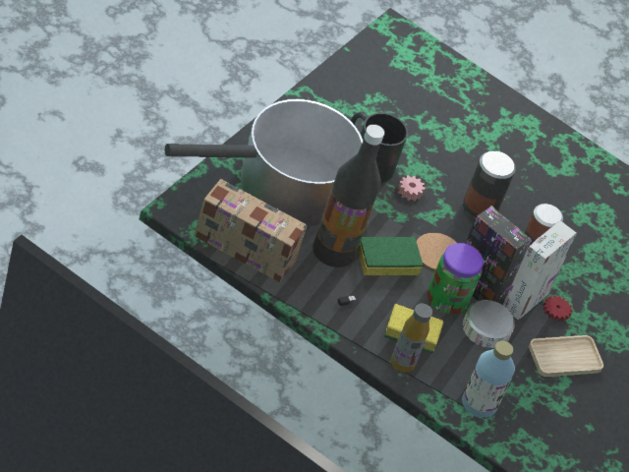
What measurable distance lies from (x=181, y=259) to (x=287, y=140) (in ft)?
2.331

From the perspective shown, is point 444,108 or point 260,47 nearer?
point 444,108

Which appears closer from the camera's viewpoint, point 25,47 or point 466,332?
point 466,332

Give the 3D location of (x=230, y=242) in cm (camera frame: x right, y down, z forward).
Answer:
(-14.3, 1.1, 397.0)

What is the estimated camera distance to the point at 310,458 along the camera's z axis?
349.7cm

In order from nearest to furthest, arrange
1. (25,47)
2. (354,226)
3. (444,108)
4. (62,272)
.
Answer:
(62,272), (354,226), (444,108), (25,47)

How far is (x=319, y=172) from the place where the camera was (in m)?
4.167

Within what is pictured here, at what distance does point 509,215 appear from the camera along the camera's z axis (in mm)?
4210

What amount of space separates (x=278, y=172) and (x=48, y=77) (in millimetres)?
1236

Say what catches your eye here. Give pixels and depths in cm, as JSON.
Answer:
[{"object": "bottle", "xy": [350, 204], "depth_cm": 391.2}]

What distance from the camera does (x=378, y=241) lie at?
405.3 cm

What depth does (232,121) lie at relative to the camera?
16.804 ft

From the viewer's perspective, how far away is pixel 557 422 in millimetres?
3910

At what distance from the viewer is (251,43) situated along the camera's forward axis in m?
5.301

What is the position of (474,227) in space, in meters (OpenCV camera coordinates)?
(0.272, -0.014, 3.971)

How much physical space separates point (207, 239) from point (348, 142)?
327 mm

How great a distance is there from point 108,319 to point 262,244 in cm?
41.5

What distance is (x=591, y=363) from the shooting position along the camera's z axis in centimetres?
400.8
